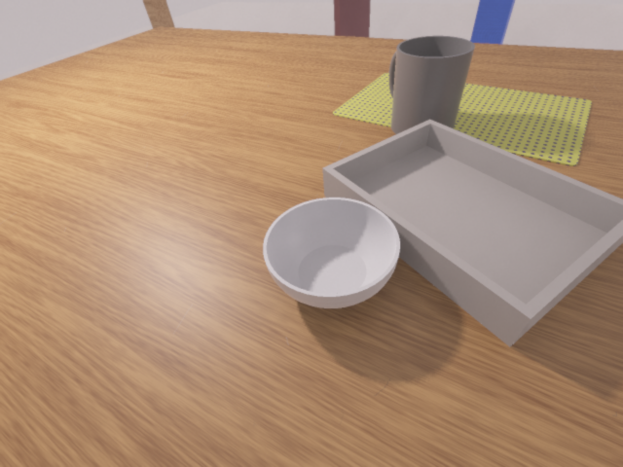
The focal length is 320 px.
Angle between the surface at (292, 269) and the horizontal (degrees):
37°
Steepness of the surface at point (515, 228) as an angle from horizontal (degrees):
0°
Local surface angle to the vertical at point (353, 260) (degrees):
90°
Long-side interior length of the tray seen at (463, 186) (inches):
8.8 inches
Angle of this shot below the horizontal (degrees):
44°
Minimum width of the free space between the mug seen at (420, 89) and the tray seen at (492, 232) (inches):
0.4 inches
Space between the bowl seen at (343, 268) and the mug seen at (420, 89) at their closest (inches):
8.1 inches
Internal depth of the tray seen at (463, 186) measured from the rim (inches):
1.3 inches
